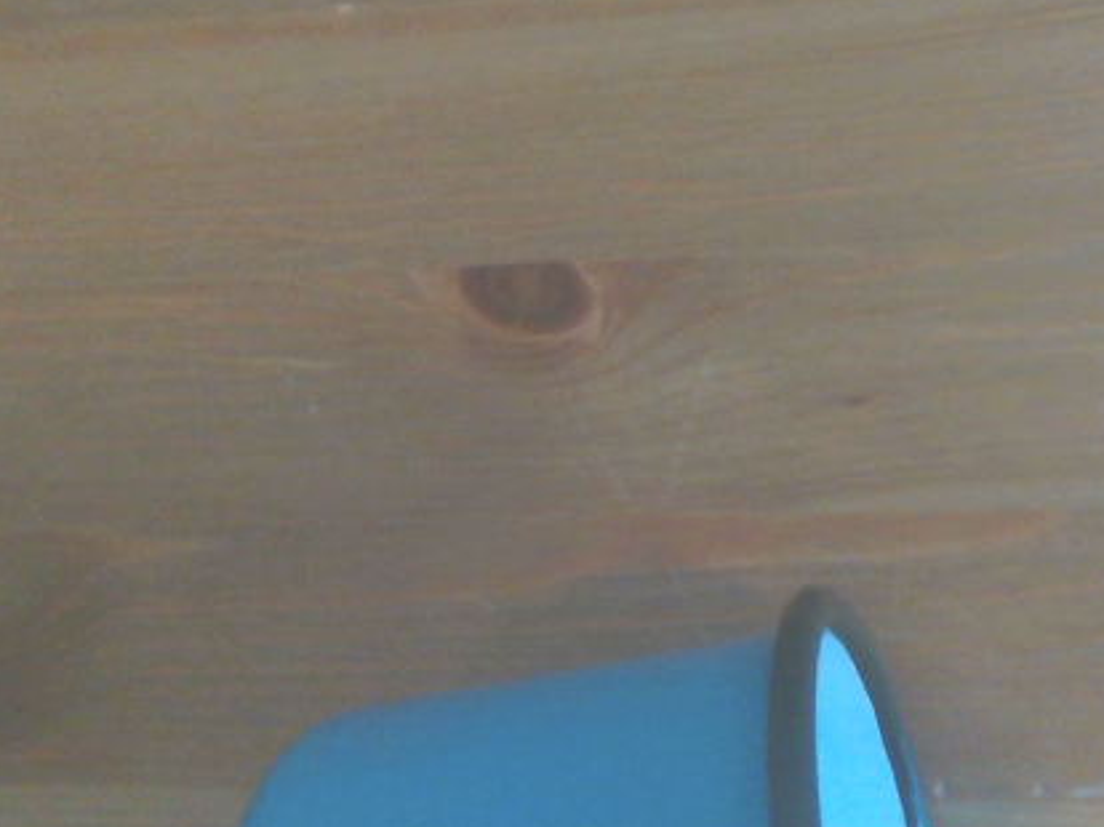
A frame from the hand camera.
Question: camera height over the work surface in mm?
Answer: It's 267 mm up.

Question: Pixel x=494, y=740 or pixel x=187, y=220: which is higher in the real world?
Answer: It's pixel x=494, y=740.

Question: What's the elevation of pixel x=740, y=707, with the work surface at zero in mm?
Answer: Its height is 70 mm.

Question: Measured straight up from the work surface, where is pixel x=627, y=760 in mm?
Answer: Its height is 74 mm.

